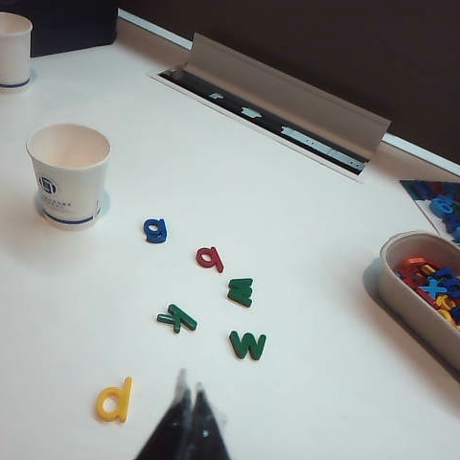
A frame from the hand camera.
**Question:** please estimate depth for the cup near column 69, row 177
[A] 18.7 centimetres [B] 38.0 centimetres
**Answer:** [B] 38.0 centimetres

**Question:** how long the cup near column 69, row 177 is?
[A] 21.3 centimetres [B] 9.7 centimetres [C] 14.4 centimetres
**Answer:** [B] 9.7 centimetres

